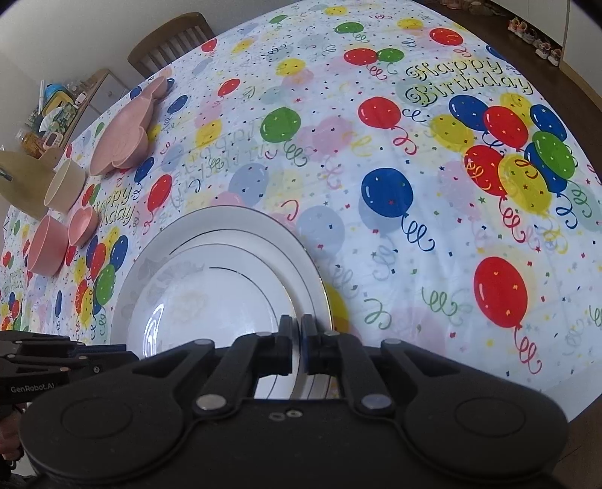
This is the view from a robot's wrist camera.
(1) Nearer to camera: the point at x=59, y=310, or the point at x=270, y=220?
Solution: the point at x=270, y=220
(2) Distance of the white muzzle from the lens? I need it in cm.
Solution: This image doesn't seem to have a white muzzle in it.
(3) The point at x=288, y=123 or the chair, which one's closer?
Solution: the point at x=288, y=123
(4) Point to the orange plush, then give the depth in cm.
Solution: The camera can't see the orange plush from here.
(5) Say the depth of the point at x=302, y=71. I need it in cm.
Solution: about 29.6 cm
